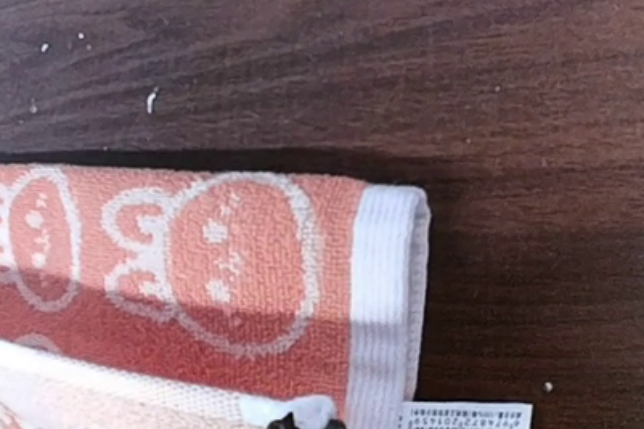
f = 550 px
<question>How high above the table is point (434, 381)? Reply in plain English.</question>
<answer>It's 0.0 inches up.</answer>
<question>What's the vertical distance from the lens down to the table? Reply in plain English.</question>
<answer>It's 5.4 inches up.</answer>
